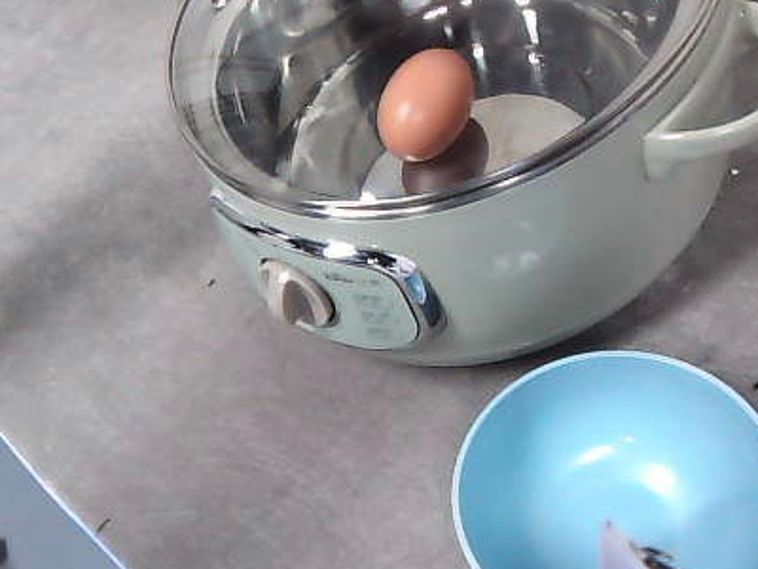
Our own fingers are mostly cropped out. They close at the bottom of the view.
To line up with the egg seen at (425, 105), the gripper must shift right.
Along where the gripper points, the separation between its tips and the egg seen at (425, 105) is 31 centimetres.
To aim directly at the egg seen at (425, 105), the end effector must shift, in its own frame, up.
